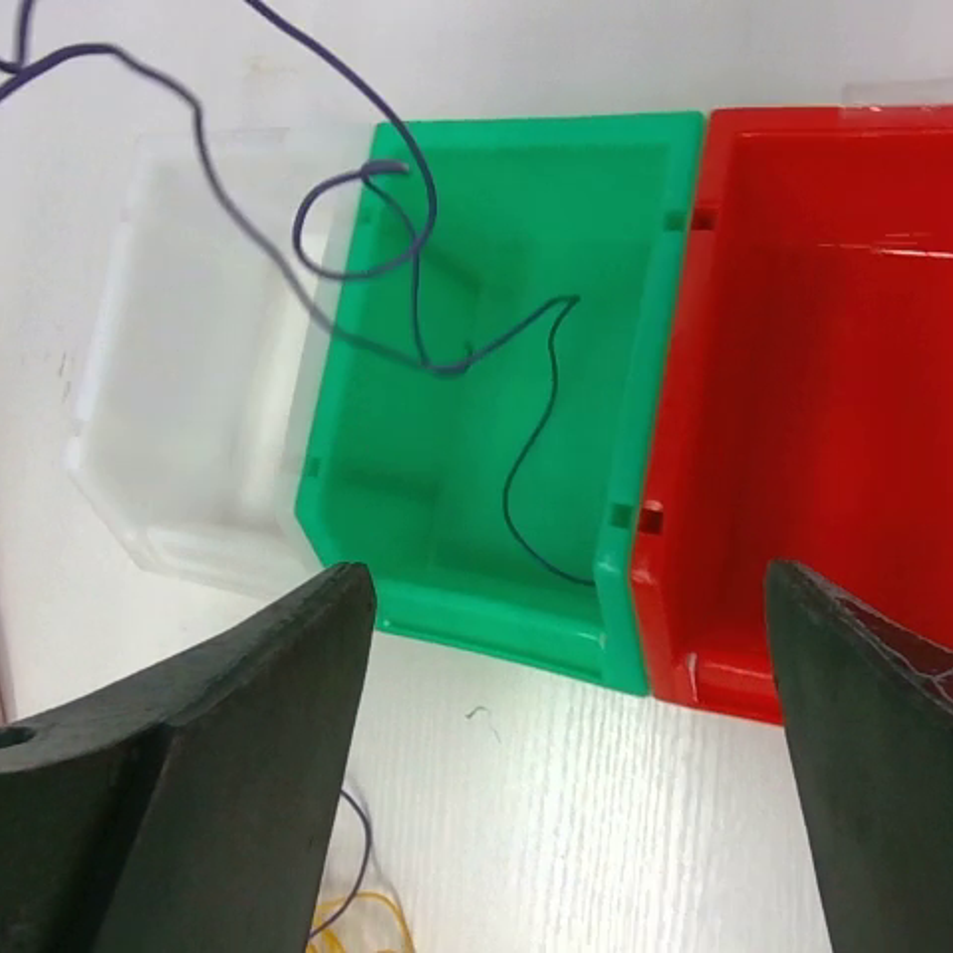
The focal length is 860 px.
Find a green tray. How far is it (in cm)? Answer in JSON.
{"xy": [566, 189], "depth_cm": 29.7}
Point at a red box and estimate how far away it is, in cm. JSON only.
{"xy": [900, 411], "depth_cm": 29.4}
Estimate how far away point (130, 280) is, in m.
0.344
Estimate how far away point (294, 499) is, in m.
0.296
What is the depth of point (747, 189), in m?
0.264
